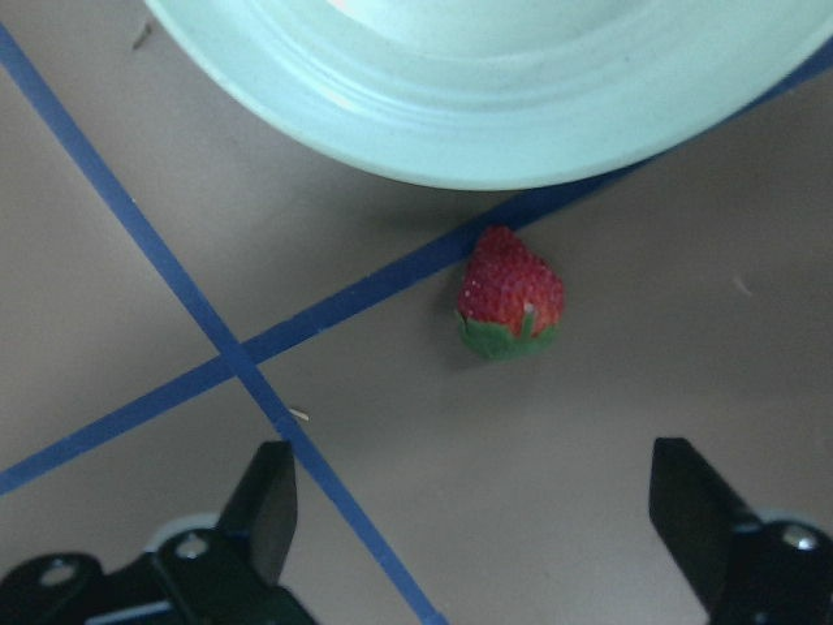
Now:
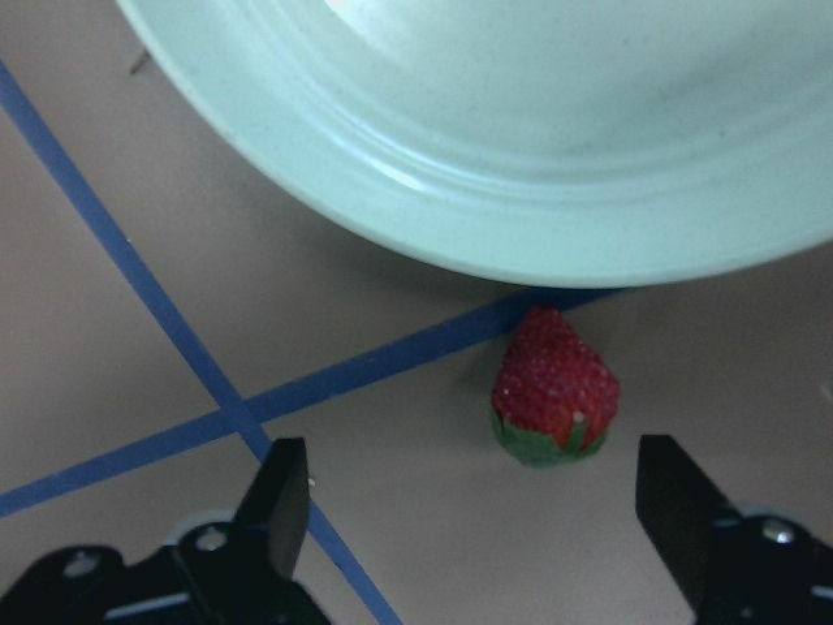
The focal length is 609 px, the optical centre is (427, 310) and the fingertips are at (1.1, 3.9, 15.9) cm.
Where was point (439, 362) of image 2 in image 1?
[412, 289]
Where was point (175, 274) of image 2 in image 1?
[175, 228]
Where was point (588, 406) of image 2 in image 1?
[536, 298]
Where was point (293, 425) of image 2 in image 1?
[286, 361]
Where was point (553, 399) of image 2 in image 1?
[506, 293]
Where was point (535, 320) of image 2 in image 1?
[490, 236]
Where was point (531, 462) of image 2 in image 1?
[492, 353]
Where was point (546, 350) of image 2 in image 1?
[499, 257]
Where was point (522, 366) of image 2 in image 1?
[480, 271]
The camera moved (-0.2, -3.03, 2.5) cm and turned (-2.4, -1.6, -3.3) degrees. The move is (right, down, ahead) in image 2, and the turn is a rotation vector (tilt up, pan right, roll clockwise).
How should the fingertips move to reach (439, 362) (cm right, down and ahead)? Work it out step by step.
In image 1: (412, 289)
Lens distortion: small
Corrected for the turn = (412, 289) rotated by (2.4, 1.6, 3.3) degrees = (431, 263)
Shift in y = 263 - 362 = -99 px
Pixels from centre = 263 - 310 = -47 px
Depth = (focal length × move down - pixels from centre × move ahead) / shift = (609 × (-3.03) - (-47) × 2.5) / (-99) = (-1845.27 - (-117.5)) / (-99) = -1727.77 / (-99) = 17.5 cm
Right of the camera = (x - centre x) × depth / focal length = (439 - 427) × 17.5 / 609 = 0.3 cm
Down from the camera = (y - centre y) × depth / focal length = (362 - 310) × 17.5 / 609 = 1.5 cm
From the fingertips = (right, down, depth) - fingertips = (0.3, 1.5, 17.5) - (1.1, 3.9, 15.9) = (-0.8, -2.4, 1.6) cm
Would the fingertips close on that exact spot? no
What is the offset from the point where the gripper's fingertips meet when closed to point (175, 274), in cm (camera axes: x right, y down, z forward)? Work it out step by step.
In image 1: (175, 228)
Lens distortion: small
Corrected for the turn = (175, 228) rotated by (2.4, 1.6, 3.3) degrees = (199, 189)
Shift in y = 189 - 274 = -85 px
Pixels from centre = 189 - 310 = -121 px
Depth = (focal length × move down - pixels from centre × move ahead) / shift = (609 × (-3.03) - (-121) × 2.5) / (-85) = (-1845.27 - (-302.5)) / (-85) = -1542.77 / (-85) = 18.2 cm
Right of the camera = (x - centre x) × depth / focal length = (175 - 427) × 18.2 / 609 = -7.5 cm
Down from the camera = (y - centre y) × depth / focal length = (274 - 310) × 18.2 / 609 = -1.1 cm
From the fingertips = (right, down, depth) - fingertips = (-7.5, -1.1, 18.2) - (1.1, 3.9, 15.9) = (-8.6, -5.0, 2.3) cm
Would the fingertips close on that exact spot? no
